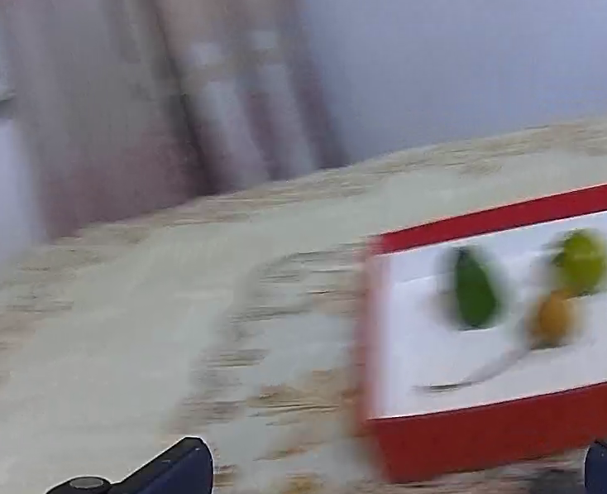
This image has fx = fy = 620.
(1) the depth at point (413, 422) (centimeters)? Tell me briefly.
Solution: Somewhere near 21.9 centimeters.
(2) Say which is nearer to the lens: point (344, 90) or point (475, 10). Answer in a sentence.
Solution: Point (475, 10) sits closer.
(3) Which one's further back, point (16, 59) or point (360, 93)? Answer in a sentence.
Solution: Point (360, 93) sits farther back.
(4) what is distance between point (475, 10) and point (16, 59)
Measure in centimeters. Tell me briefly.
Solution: Around 88.1 centimeters.
